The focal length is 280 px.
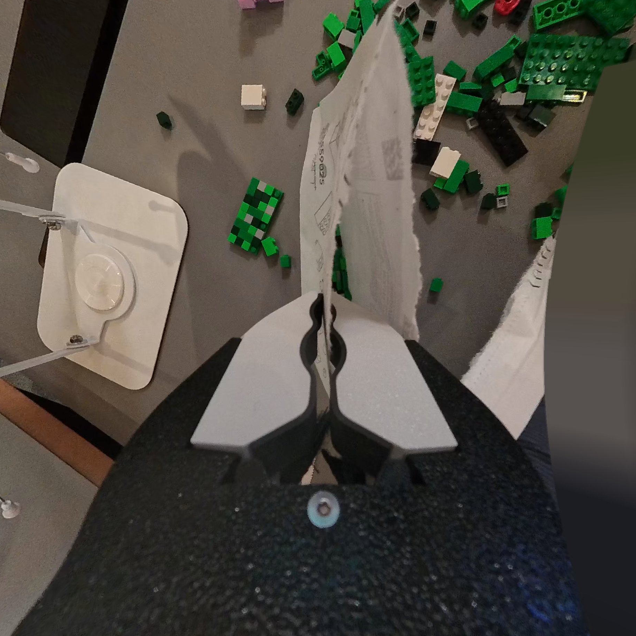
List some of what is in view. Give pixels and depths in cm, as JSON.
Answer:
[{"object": "grey table", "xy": [203, 72], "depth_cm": 26.0}, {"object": "torn paper bag", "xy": [369, 198], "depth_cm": 10.0}, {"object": "bricks", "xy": [550, 65], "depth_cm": 20.1}]

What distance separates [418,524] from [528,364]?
0.382 ft

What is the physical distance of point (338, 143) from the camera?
121mm

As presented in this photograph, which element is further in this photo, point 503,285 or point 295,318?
point 503,285

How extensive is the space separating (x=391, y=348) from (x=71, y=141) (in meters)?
0.409

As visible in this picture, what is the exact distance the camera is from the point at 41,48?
0.290 metres

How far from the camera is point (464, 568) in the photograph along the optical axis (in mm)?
43

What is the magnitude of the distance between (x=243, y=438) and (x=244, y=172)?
269mm

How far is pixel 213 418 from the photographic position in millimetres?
70

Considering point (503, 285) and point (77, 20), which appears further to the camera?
point (77, 20)

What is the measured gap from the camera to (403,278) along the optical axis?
0.102 metres

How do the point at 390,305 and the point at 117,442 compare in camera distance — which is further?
the point at 117,442

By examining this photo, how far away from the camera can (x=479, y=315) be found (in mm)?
245

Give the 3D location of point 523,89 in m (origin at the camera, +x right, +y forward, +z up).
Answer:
(0.157, 0.210, 0.175)

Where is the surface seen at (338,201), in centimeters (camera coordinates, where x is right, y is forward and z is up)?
(0.7, 10.3, 4.3)

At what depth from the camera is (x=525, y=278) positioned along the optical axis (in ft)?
0.472

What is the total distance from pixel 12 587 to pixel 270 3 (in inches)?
29.60

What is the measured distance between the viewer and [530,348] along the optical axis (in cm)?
13.2
